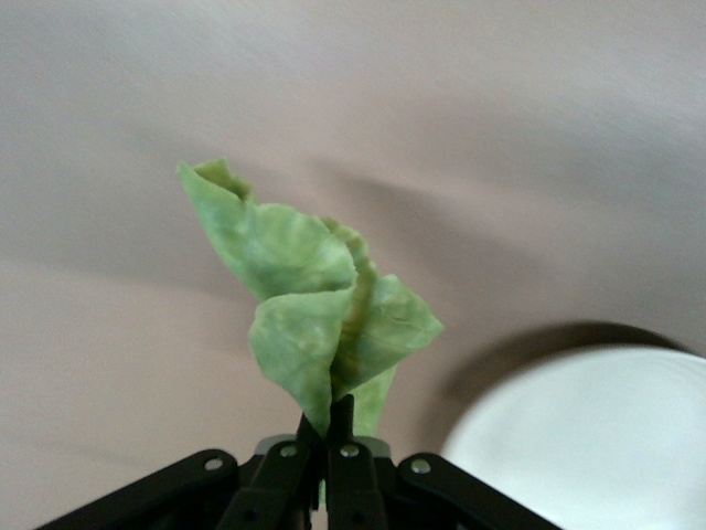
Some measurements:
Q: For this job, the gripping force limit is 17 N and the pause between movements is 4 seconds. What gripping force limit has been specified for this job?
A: 17 N
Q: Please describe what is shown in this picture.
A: A black gripper holds a crumpled green leaf, resembling lettuce, above a pale surface, with part of a round white object visible at the lower right.
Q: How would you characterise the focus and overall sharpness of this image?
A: Slightly soft and grainy
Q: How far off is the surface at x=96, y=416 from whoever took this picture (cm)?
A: 31.0cm.
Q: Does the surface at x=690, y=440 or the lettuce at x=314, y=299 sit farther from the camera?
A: The surface at x=690, y=440.
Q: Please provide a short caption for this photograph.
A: Green leaf held in a black gripper
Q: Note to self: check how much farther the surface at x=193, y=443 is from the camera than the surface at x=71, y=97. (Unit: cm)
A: 9.5cm.
